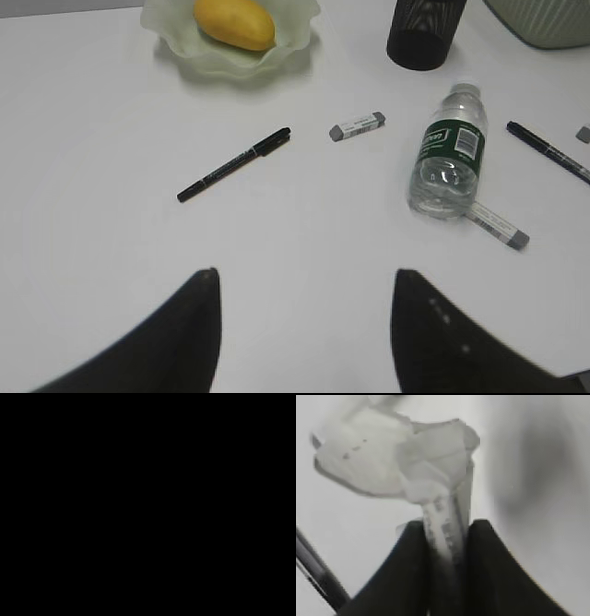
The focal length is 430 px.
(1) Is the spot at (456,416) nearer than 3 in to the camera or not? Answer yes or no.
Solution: no
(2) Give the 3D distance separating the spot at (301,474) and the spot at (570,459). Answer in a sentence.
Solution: They're about 5.3 in apart.
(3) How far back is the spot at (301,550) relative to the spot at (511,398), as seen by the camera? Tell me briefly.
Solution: 2.3 in, approximately.
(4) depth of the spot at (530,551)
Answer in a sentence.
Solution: It's roughly 7.9 in from the lens.
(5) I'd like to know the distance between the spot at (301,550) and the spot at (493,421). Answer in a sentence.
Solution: I get 4.9 in.
